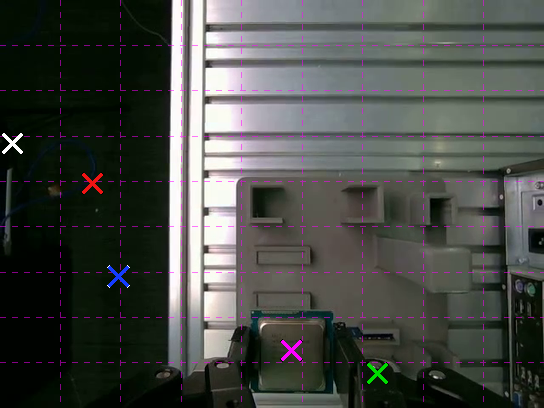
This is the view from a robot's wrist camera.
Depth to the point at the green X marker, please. Roughly 10.3 centimeters from the viewpoint.
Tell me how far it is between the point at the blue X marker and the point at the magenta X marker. That's roughly 119.9 centimeters.
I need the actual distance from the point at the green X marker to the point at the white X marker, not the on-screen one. Looks like 142.9 centimeters.
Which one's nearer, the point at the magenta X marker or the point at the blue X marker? The point at the magenta X marker is in front.
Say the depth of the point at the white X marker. About 115.0 centimeters.
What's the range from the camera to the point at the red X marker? 121.0 centimeters, roughly.
